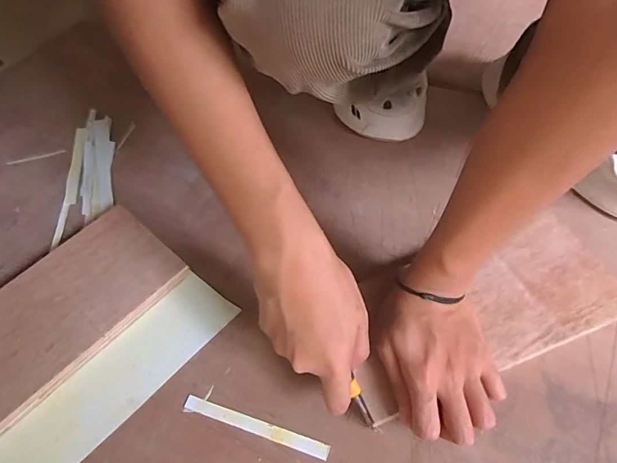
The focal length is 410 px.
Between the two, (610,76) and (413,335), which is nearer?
(610,76)

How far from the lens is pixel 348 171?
0.503 meters

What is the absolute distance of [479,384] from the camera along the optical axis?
325mm

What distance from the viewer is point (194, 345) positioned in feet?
1.244

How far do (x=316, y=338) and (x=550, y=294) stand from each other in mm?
236

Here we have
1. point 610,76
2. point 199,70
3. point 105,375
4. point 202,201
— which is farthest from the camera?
point 202,201

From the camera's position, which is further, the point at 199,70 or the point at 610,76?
the point at 199,70

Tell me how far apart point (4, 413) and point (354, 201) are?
0.390 m

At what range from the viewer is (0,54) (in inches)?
24.39

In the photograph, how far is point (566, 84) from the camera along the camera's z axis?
8.07 inches

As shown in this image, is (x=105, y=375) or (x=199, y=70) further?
(x=105, y=375)

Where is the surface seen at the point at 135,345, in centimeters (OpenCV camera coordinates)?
(-16.5, 10.9, 37.5)

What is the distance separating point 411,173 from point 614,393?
0.285 m

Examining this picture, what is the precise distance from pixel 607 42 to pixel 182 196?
405mm

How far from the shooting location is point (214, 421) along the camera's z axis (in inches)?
13.31

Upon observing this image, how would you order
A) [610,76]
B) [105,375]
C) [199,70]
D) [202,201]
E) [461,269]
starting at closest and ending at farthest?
[610,76], [199,70], [461,269], [105,375], [202,201]

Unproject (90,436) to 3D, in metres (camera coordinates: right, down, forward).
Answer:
(-0.184, 0.172, 0.325)

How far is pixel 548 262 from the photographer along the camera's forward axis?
1.346 feet

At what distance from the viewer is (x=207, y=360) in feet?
1.219

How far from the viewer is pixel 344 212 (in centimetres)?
46.7

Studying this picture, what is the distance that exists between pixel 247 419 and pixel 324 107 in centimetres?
40.1

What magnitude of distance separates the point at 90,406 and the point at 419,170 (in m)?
0.425

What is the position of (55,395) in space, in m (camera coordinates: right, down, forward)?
(-0.225, 0.145, 0.343)
